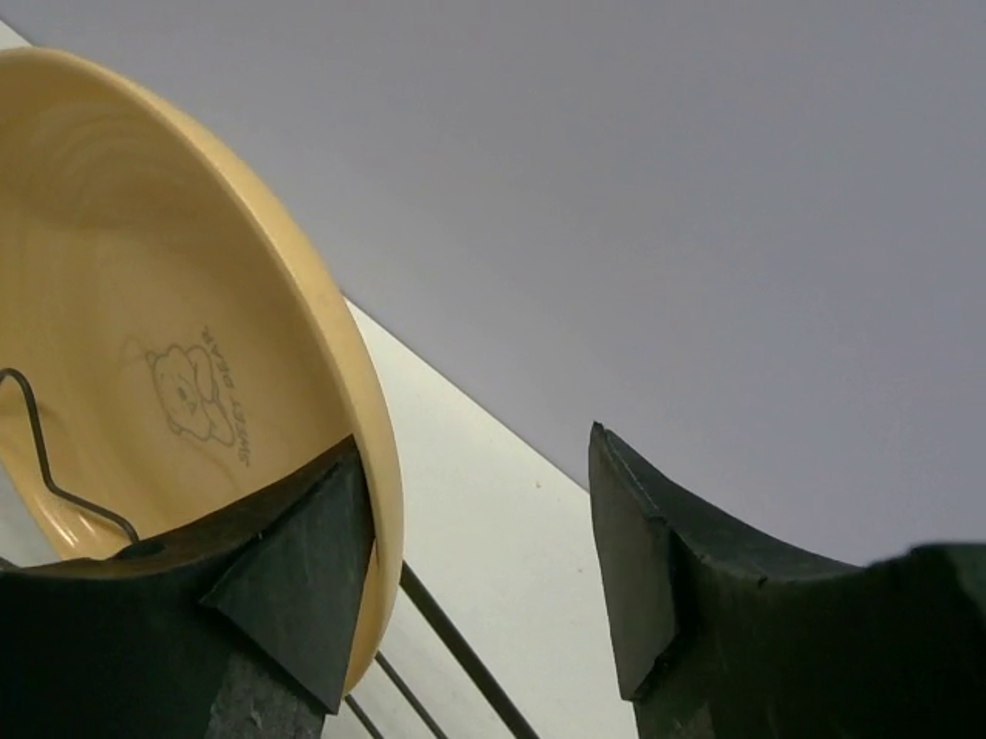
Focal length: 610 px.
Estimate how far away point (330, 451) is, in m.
0.125
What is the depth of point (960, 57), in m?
0.347
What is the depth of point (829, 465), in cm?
54.3
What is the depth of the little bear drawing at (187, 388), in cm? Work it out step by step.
Actual size ≈ 3.0 cm
Opposite edges: (173, 345), (205, 440)
Size in the image = sqrt((205 - 173)^2 + (440 - 345)^2) = 100 px
Depth = focal length * actual size / size in the image = 610 * 3.0 / 100 = 18.3 cm
